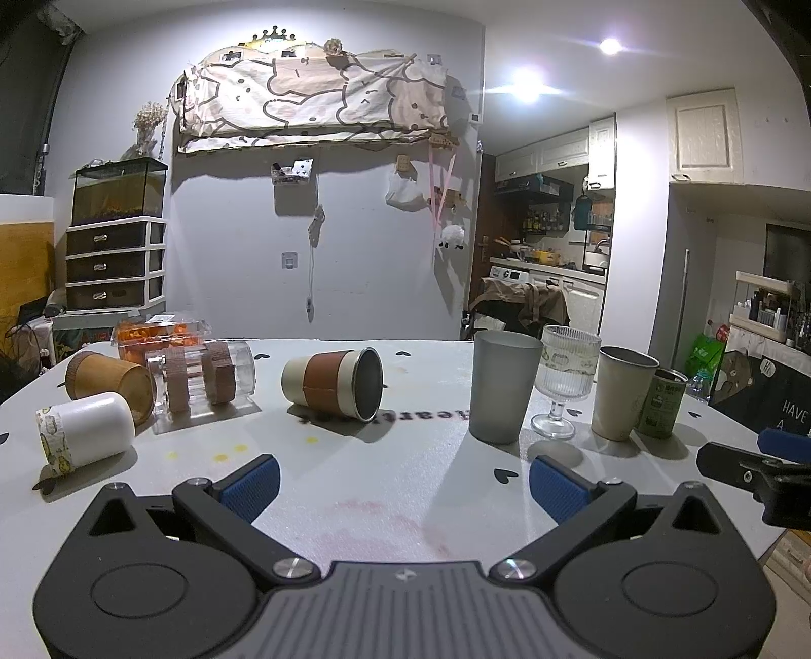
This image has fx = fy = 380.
End to end, the brown-banded cup at (334,382) spans about 4.8 inches.
The span of the brown-banded cup at (334,382) from edge to edge is 2.8 inches.
The table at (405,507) appears at a camera distance of 11.4 inches.
Of the brown-banded cup at (334,382) and the white cup at (85,431), the lower depth value goes to the white cup.
